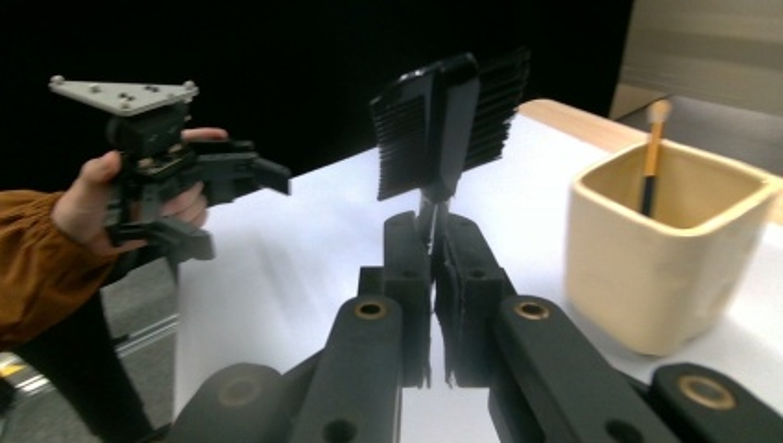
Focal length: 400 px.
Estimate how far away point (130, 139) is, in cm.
29.5
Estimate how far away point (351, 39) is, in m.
0.767
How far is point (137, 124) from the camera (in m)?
0.293
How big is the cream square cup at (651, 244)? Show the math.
True span ≈ 12.9 cm
Edges: (615, 337), (690, 148)
Span in the image = √((690 − 615)² + (337 − 148)²) = 203 px
